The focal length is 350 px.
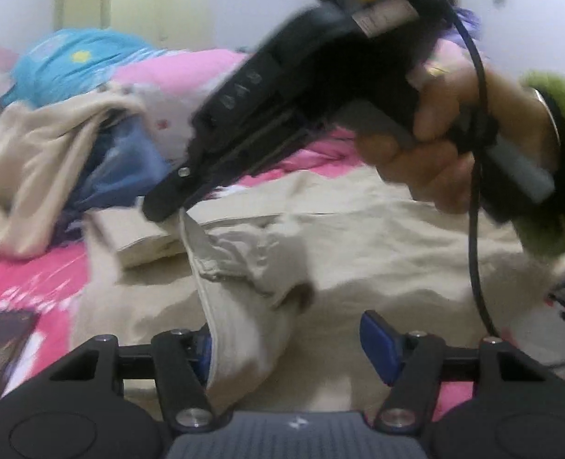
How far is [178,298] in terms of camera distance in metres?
0.263

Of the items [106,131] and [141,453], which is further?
[106,131]

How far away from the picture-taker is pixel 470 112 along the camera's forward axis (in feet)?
0.438

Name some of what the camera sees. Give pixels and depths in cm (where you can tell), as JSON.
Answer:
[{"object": "beige garment", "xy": [387, 234], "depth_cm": 33.0}, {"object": "cable", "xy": [477, 197]}]

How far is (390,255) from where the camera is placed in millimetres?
307

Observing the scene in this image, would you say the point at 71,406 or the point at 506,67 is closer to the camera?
the point at 71,406

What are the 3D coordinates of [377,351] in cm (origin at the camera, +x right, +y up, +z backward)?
(3.1, -4.0, -10.5)

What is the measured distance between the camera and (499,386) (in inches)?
2.39

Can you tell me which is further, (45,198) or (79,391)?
(45,198)

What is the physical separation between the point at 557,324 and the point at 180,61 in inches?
28.15

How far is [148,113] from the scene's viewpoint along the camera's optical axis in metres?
0.510

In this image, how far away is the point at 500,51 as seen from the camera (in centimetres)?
152.4

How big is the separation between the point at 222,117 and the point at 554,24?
200.1 cm

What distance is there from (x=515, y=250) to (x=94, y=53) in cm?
95.8

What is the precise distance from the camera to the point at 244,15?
218.9 cm

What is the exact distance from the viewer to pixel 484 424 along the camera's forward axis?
0.165 feet

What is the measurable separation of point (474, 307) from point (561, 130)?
0.150 m

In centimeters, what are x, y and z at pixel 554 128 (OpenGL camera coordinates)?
(14.4, 5.5, -13.6)
